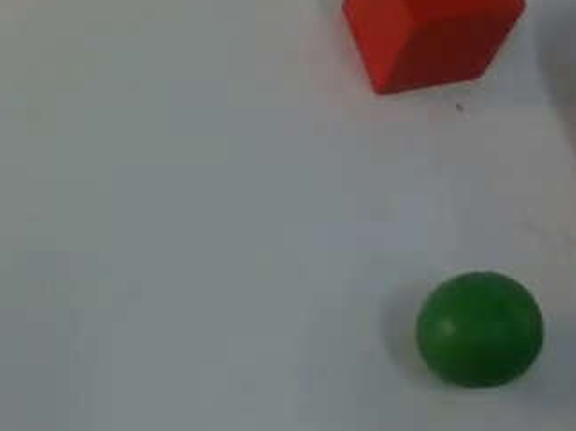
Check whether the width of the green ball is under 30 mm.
no

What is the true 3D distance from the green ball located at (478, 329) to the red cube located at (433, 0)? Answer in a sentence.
The estimated distance from the red cube to the green ball is 133 mm.

